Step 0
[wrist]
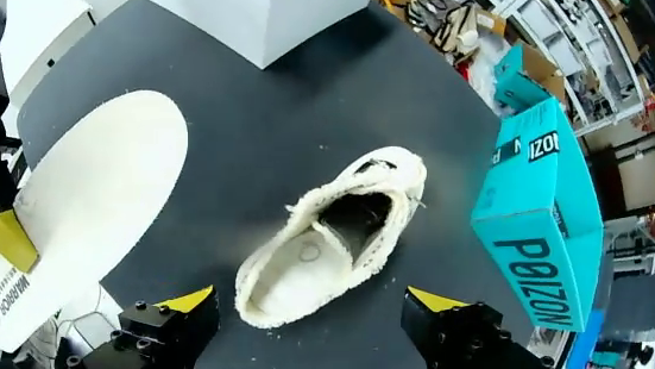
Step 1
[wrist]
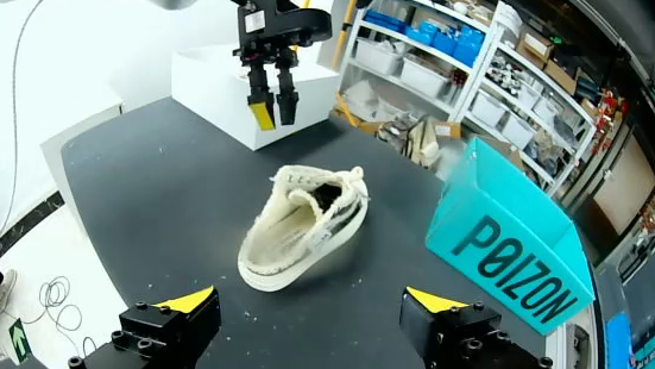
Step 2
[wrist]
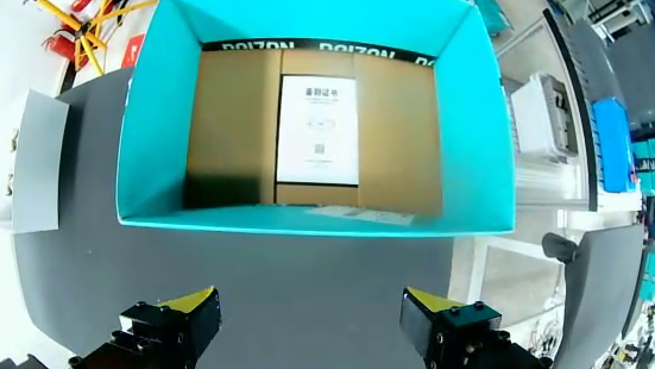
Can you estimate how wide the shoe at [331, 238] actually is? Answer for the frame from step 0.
3.4 inches, roughly.
